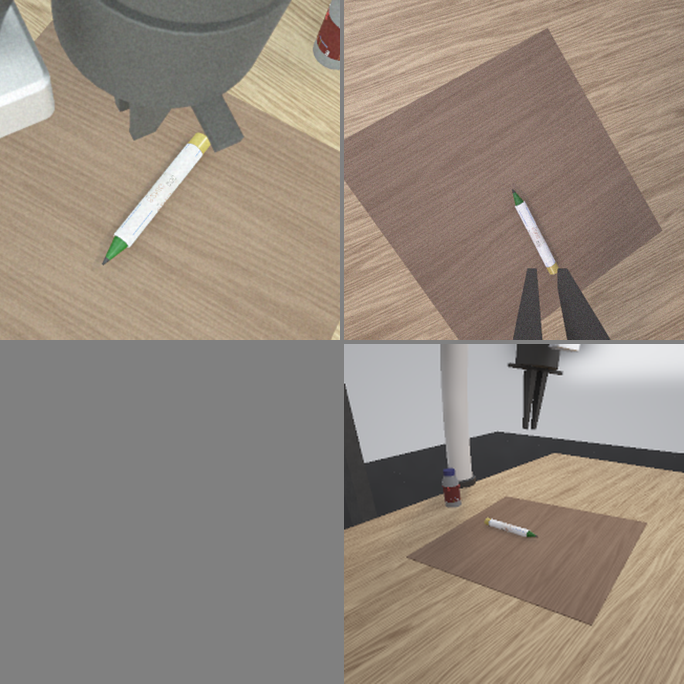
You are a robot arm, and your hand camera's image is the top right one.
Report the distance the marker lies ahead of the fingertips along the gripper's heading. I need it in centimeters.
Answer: 20.6 cm
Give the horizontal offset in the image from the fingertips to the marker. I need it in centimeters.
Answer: 0.1 cm left
